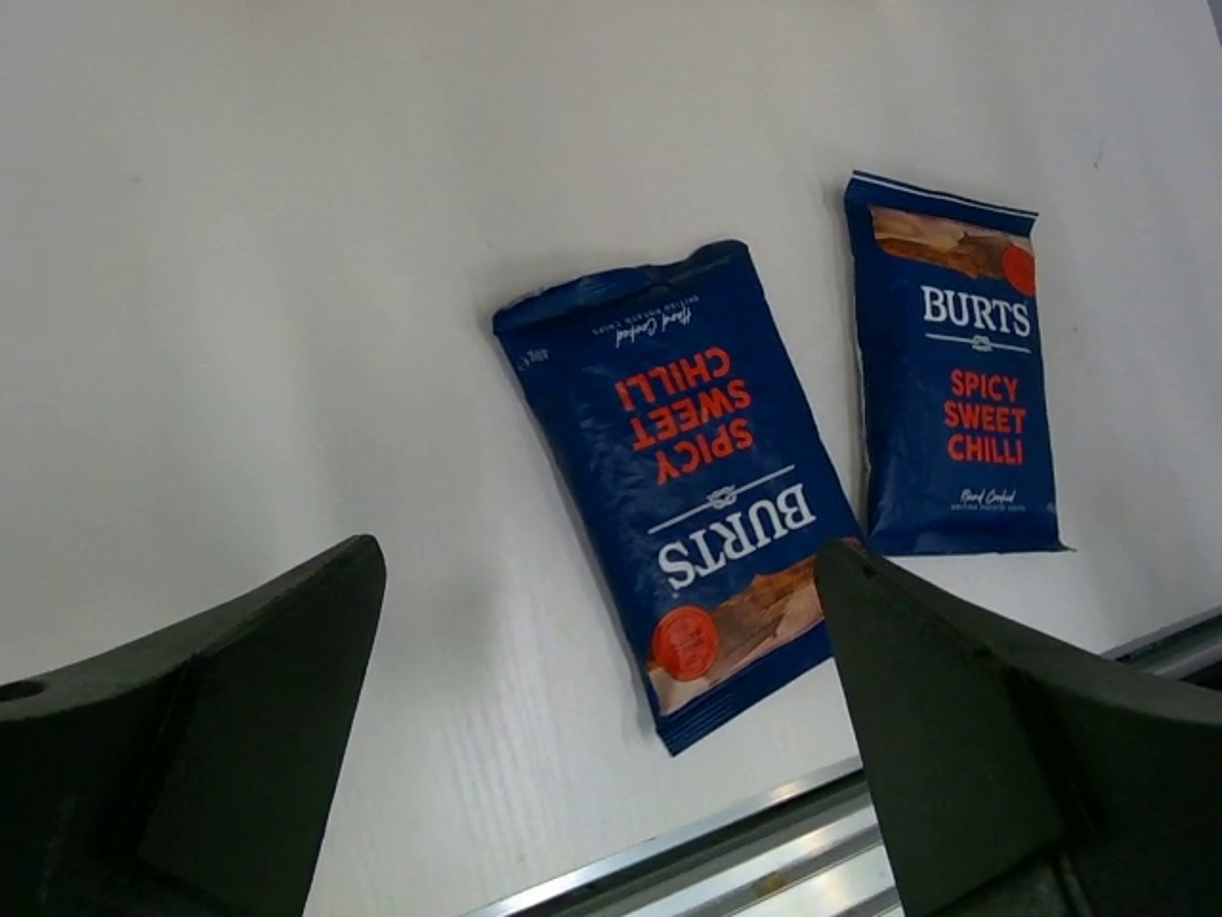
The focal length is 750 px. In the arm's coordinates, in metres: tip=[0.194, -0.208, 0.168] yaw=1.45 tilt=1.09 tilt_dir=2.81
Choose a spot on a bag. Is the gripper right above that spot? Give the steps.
Bag: at (655, 373)
Spot straight below the gripper: (461, 581)
Error right in the image ≈ 0.073 m
Error up in the image ≈ 0.087 m
Image right, in the arm's axes = (cos(yaw), sin(yaw)) = (cos(1.45), sin(1.45)) = (0.121, 0.993)
Image up, in the arm's axes = (-sin(yaw), cos(yaw)) = (-0.993, 0.121)
Move = error right × image right + error up × image up = 0.073 × (0.121, 0.993) + 0.087 × (-0.993, 0.121) = (-0.078, 0.083) m
Goal = tip + move = (0.194, -0.208) + (-0.078, 0.083) = (0.116, -0.125) m
Length of the move = √((-0.078)² + 0.083²) = 0.114 m
Lined up (within 0.02 m)? 0.114 ≥ 0.02, so no
